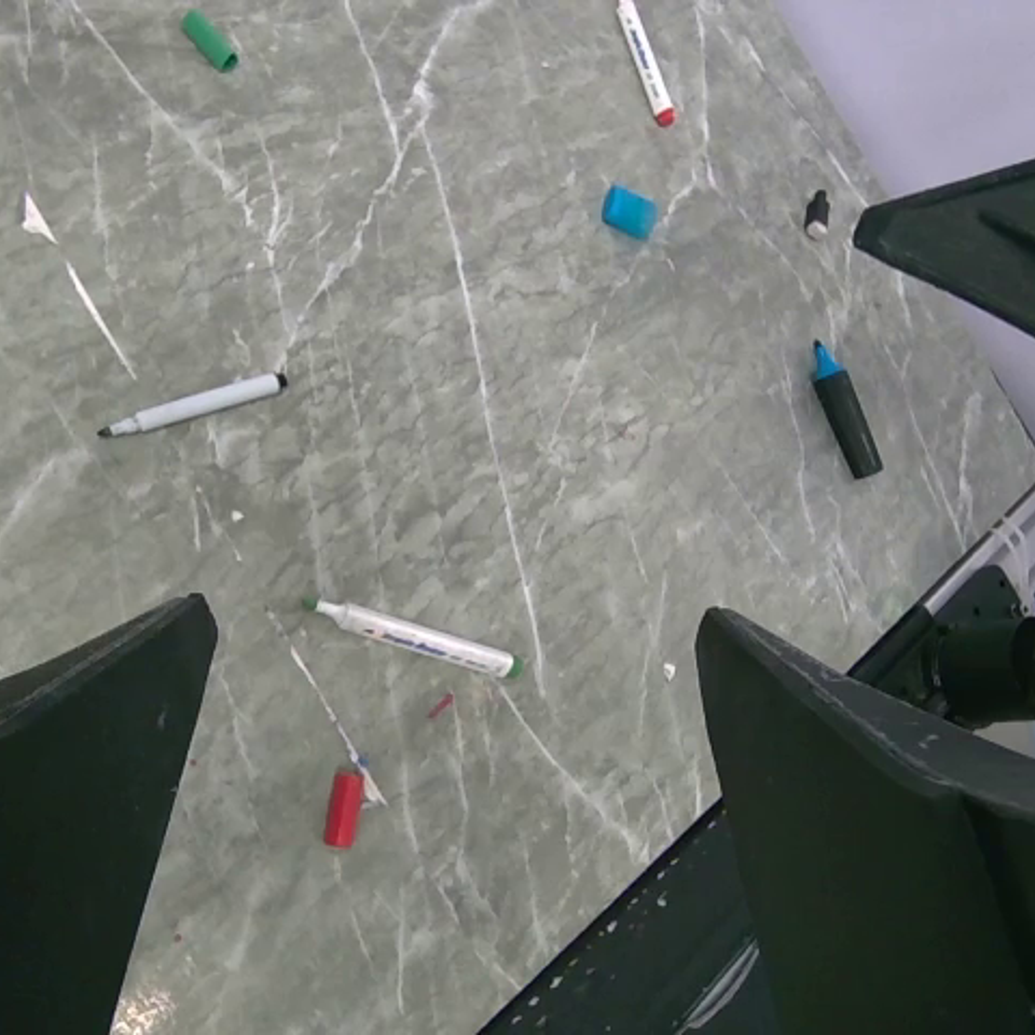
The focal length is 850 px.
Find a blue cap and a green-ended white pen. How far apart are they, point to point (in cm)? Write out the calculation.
Blue cap: pixel (630, 214), depth: about 52.9 cm
Green-ended white pen: pixel (415, 637), depth: about 39.7 cm
Difference across the image: about 27.7 cm
Depth difference = 52.9 - 39.7 = 13.2 cm
Total distance = sqrt(difference across the image^2 + depth difference^2) = sqrt(27.7^2 + 13.2^2) = 30.7 cm
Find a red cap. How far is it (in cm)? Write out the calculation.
Location: (348, 785)
Opposite edges: (338, 846), (350, 771)
Span in pixels = sqrt((350 - 338)^2 + (846 - 771)^2) = 76 px
Physical span: about 3.1 cm
Distance from the camera = focal length * physical span / span in pixels = 850 * 3.1 / 76 = 34.7 cm
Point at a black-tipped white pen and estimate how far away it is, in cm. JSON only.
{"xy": [203, 404], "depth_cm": 38.5}
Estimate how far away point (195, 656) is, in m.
0.144
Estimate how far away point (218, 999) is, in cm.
33.3
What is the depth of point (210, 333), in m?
0.402
